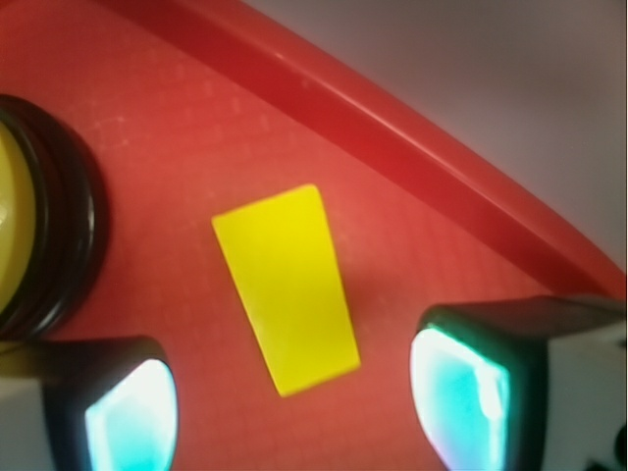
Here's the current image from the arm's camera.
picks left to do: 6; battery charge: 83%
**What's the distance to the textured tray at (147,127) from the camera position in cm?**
Around 10.9 centimeters.

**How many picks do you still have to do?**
6 picks.

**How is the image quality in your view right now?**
The image is a little soft and grainy, with bright glare on the fingertips.

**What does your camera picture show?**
It shows a flat yellow piece with tapered sides lying on a red textured surface, with my gripper's fingertips at the bottom corners.

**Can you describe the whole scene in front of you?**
A red textured surface with a raised rim fills most of my view, and a yellow tapered piece lies on it near the middle. A round yellow and black object is cut off at the left edge, and a plain grey area lies beyond the rim at the upper right. My two fingertips, glowing bluish-green, reach in from the bottom corners.

